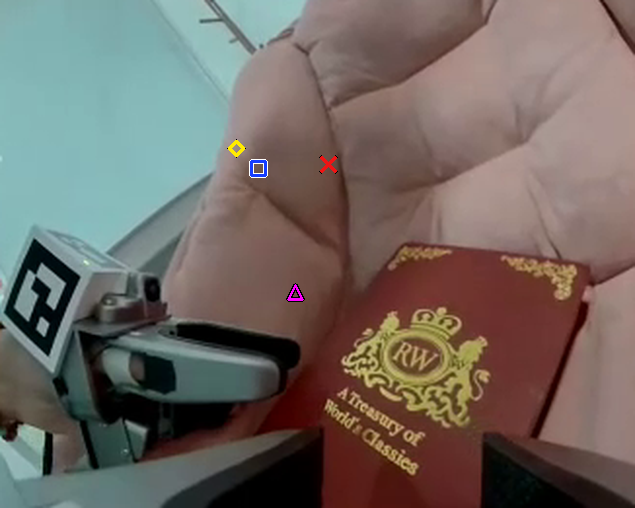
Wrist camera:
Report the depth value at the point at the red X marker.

around 38.9 cm

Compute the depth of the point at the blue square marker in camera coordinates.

around 39.2 cm

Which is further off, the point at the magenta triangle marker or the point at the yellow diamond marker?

the point at the yellow diamond marker

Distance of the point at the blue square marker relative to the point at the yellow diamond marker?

around 5.0 cm

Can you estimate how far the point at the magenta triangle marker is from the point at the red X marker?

around 17.4 cm

